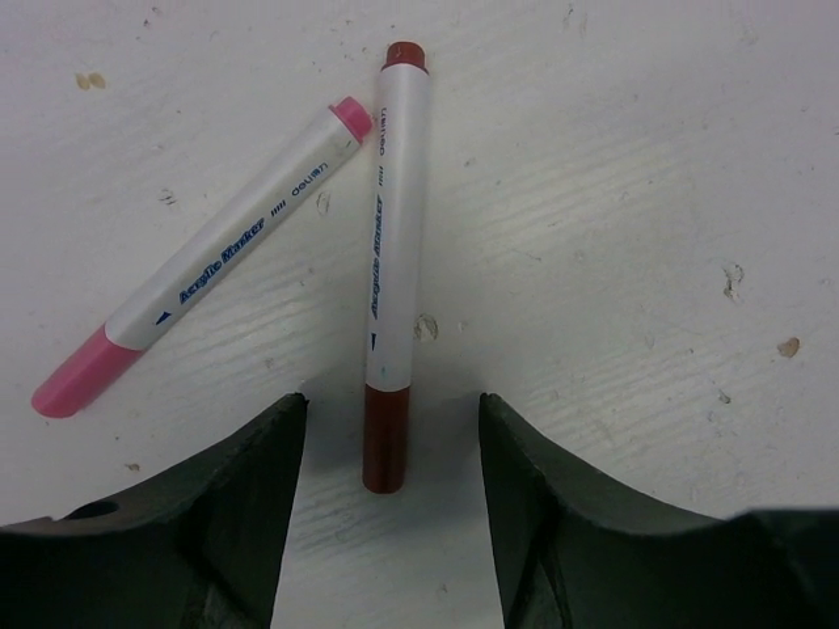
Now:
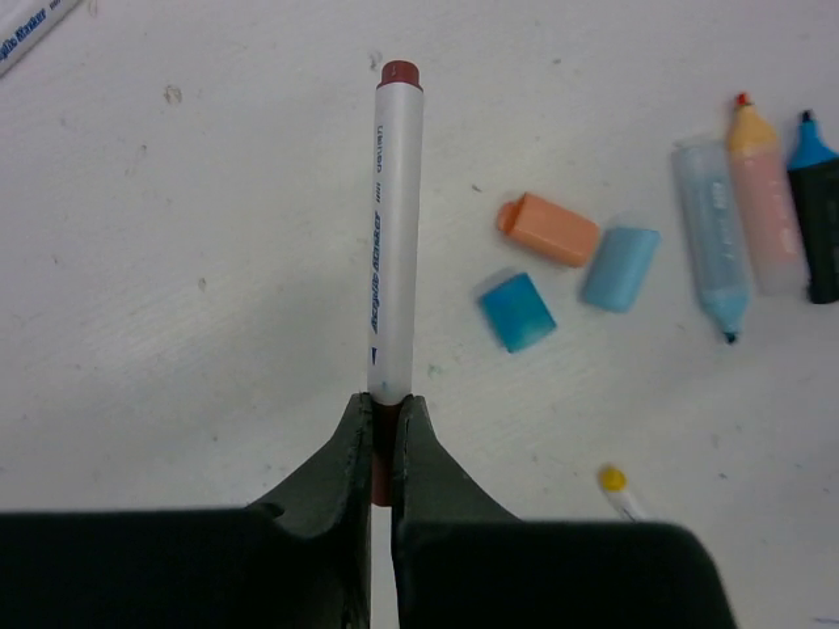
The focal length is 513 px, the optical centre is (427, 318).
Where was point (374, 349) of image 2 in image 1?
moved
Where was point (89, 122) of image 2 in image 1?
[300, 367]
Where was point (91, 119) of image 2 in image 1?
[302, 363]
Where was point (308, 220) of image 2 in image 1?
hidden
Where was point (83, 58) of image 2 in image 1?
[298, 276]
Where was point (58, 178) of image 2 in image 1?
hidden
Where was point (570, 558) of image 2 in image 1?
on the gripper
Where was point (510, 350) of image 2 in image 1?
out of view
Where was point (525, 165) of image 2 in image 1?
out of view
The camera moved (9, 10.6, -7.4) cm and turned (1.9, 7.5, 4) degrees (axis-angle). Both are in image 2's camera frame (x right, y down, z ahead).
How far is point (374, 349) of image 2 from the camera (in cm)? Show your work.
Match in image 1: it moved, so can't triangulate
Depth ~ 13.2 cm
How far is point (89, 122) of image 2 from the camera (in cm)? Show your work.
Match in image 1: (300, 367)
Lens distortion: small
With the camera's turn undone = (300, 367) rotated by (-1.9, -7.5, -4) degrees = (230, 398)
Disparity in y = 398 - 122 = 276 px
Pixels from centre = 398 - 318 = 80 px
Depth = (focal length * move down - pixels from centre * move ahead) / disparity = (513 * 10.6 - 80 * (-7.4)) / 276 = (5437.8 - (-592)) / 276 = 6029.8 / 276 = 21.8 cm
